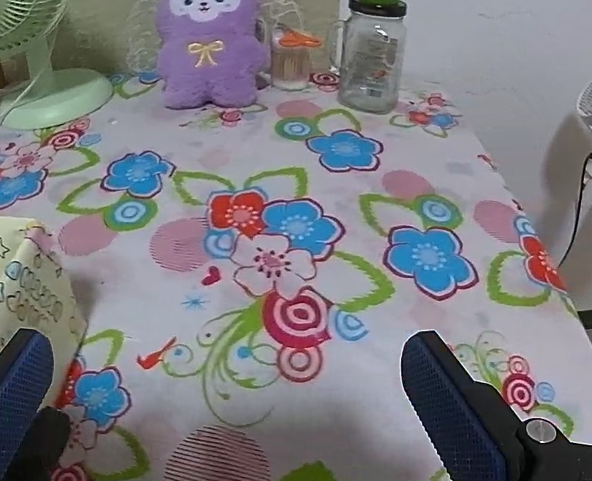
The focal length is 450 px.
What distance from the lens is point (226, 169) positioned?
0.446 metres

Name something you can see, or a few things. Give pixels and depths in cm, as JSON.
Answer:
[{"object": "purple plush toy", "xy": [206, 35], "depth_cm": 50.7}]

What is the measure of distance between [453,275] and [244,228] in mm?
179

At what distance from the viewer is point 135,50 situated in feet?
2.057

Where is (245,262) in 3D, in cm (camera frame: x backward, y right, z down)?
(-34.8, -3.9, 1.7)

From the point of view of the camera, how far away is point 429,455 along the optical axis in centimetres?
23.8

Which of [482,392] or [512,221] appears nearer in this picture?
[482,392]

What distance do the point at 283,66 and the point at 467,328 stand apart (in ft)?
1.400

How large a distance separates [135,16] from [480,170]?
0.532m

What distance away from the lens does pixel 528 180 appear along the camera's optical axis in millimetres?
820

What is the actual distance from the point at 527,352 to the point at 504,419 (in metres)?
0.256

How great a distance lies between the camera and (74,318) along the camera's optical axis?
0.263 m

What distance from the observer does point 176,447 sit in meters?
0.233

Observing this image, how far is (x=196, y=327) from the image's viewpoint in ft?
0.980

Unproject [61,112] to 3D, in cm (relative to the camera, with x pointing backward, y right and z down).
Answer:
(-51.1, -30.2, -16.5)

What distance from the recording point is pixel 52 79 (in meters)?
0.534

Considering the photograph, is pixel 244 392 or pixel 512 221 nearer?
pixel 244 392

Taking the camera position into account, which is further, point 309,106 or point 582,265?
point 582,265
